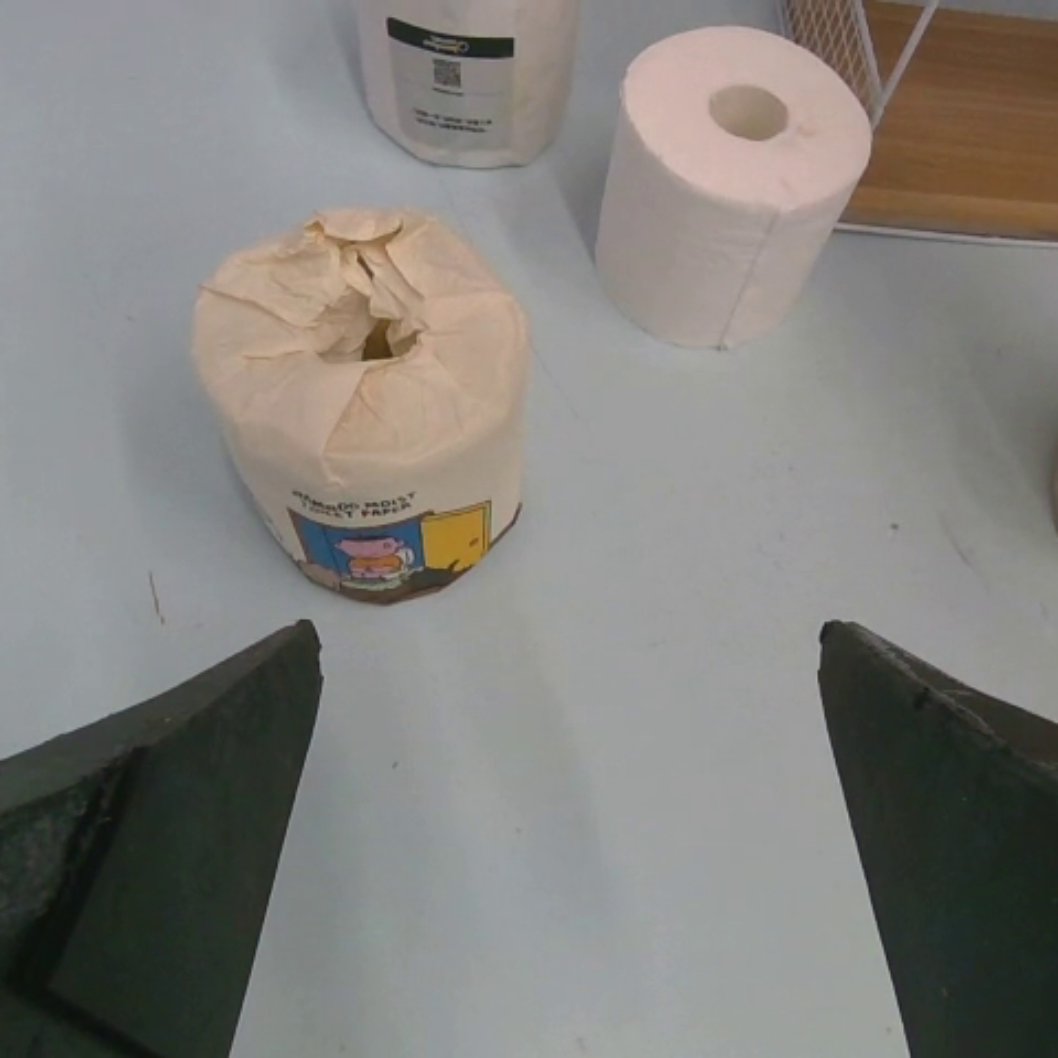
From the look of it, the bare white roll near [728, 188] is 14 inches from the camera.
The real-world width of the cream roll near [366, 408] is close to 4 inches.
The vector from the labelled white roll near [463, 78] to the cream roll near [366, 408] has a length of 9 inches.
